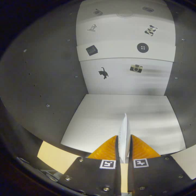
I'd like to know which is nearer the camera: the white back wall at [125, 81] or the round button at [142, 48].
The round button
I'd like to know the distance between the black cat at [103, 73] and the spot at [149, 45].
~20.8 centimeters
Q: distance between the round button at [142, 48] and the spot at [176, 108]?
~26.0 centimeters
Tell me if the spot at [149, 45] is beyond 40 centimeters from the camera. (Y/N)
N
